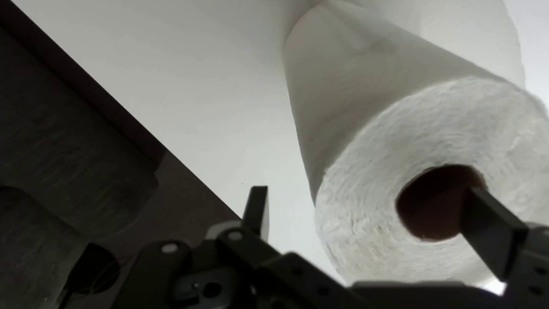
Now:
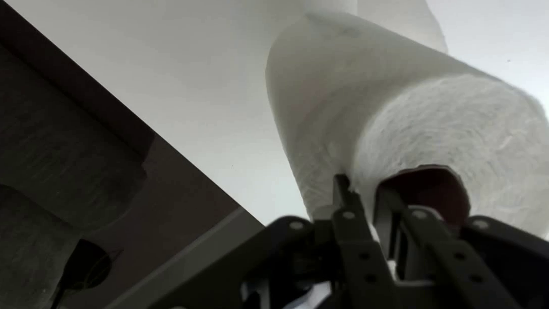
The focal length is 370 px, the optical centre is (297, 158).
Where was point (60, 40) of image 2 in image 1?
[68, 44]
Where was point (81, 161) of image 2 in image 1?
[92, 167]
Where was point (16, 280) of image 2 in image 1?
[18, 287]
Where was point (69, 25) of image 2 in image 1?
[78, 29]
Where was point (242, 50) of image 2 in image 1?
[258, 62]
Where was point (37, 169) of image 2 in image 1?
[47, 173]
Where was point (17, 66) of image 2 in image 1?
[35, 69]
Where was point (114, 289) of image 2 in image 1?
hidden
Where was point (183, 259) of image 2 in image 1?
hidden
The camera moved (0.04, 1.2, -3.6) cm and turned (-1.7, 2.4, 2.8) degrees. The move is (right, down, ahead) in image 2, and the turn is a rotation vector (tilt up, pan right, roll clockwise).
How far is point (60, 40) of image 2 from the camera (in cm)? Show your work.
Match in image 1: (68, 44)
Lens distortion: small
With the camera's turn undone = (68, 44) rotated by (1.7, -2.4, -2.8) degrees = (38, 41)
Disparity in x = 38 - 60 = -22 px
Pixels from centre = 38 - 297 = -259 px
Depth = (focal length * move right - pixels from centre * move ahead) / disparity = (370 * 0.04 - (-259) * (-3.6)) / (-22) = (14.8 - 932.4) / (-22) = -917.6 / (-22) = 41.7 cm
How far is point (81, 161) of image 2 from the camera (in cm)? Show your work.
Match in image 1: (92, 167)
Lens distortion: small
With the camera's turn undone = (92, 167) rotated by (1.7, -2.4, -2.8) degrees = (72, 167)
Disparity in x = 72 - 81 = -9 px, too small to triangulate
Depth by eye ~ 86.0 cm
